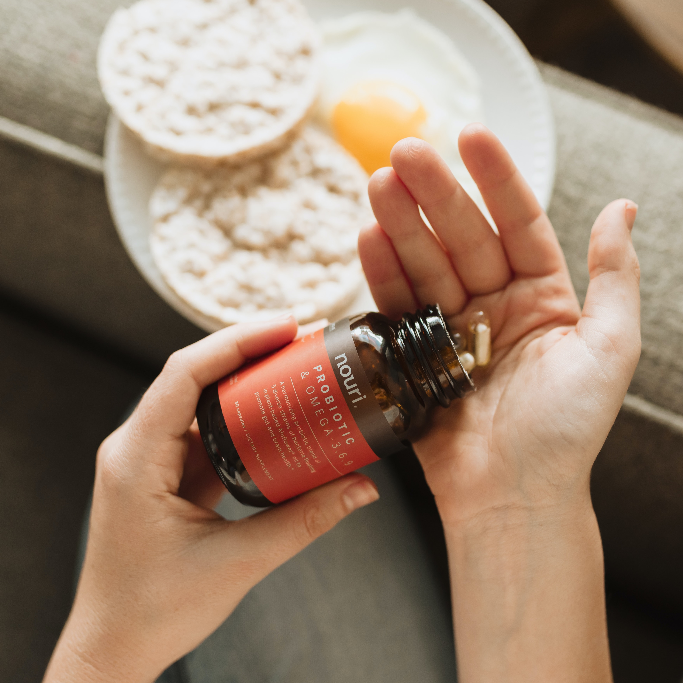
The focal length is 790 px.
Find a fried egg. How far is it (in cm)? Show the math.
Position in the image: (395, 88)
Endpoints: (321, 31), (487, 214)
Apparent size = sqrt((487 - 321)^2 + (214 - 31)^2) = 247 px
True size: about 12.1 cm
Depth = focal length * true size / apparent size = 790 * 12.1 / 247 = 38.7 cm
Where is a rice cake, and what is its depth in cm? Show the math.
Position in the image: (264, 233)
Endpoints: (153, 256), (369, 211)
Apparent size = sqrt((369 - 153)^2 + (256 - 211)^2) = 221 px
True size: about 9.8 cm
Depth = focal length * true size / apparent size = 790 * 9.8 / 221 = 35.0 cm
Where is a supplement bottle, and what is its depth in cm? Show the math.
Position in the image: (328, 404)
Endpoints: (209, 459), (455, 346)
Apparent size = sqrt((455 - 209)^2 + (459 - 346)^2) = 271 px
True size: about 8.9 cm
Depth = focal length * true size / apparent size = 790 * 8.9 / 271 = 25.9 cm
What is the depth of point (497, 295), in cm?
32.0
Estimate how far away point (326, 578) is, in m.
0.330
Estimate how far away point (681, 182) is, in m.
0.373
